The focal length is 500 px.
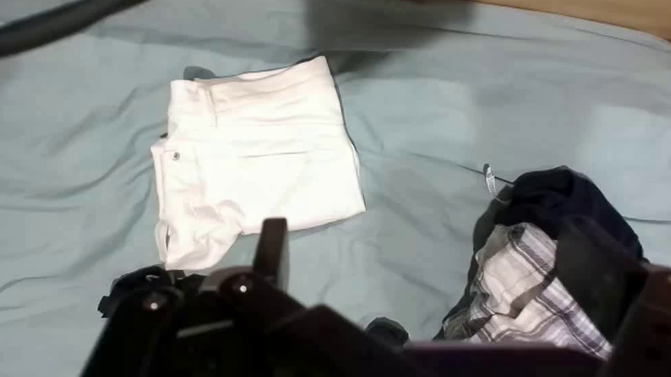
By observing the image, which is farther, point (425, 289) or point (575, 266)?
point (425, 289)

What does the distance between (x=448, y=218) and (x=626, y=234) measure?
0.660ft

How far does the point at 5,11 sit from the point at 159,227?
1.141ft

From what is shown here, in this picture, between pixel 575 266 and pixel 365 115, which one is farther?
pixel 365 115

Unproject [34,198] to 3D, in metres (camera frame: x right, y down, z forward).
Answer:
(-0.403, 0.013, 0.666)

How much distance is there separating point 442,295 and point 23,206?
0.57 meters

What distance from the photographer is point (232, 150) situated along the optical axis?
1.904 feet

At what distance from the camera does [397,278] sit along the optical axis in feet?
2.15

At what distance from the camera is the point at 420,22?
60.8 cm

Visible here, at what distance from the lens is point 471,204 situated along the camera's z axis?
2.090 ft

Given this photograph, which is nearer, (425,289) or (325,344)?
(325,344)

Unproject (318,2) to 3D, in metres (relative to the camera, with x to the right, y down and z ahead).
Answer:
(-0.021, -0.229, 0.614)

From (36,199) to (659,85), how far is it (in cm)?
80.6

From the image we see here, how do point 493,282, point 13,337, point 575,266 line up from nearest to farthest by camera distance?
point 575,266 → point 493,282 → point 13,337

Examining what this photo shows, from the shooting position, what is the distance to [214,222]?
581mm

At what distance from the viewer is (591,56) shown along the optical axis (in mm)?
604

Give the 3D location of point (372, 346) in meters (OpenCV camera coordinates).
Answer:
(0.007, 0.028, 0.088)

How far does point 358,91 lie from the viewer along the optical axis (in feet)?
2.06

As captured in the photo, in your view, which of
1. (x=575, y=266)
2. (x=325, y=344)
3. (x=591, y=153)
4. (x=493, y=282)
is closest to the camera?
(x=325, y=344)

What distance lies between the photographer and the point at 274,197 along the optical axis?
599 millimetres

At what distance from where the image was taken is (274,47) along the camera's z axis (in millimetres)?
627

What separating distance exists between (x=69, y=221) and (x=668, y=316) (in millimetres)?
712

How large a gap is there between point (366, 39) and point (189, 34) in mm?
224
